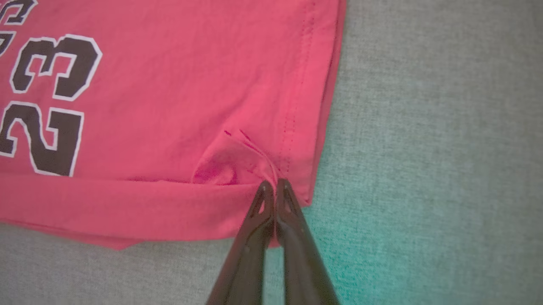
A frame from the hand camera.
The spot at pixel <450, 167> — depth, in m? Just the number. 0.101
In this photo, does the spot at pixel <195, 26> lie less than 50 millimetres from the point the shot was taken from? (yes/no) No.
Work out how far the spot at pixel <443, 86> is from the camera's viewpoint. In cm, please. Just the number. 10.4
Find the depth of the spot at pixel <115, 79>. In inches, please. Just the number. 4.8
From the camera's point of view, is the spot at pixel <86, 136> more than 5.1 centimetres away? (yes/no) Yes.
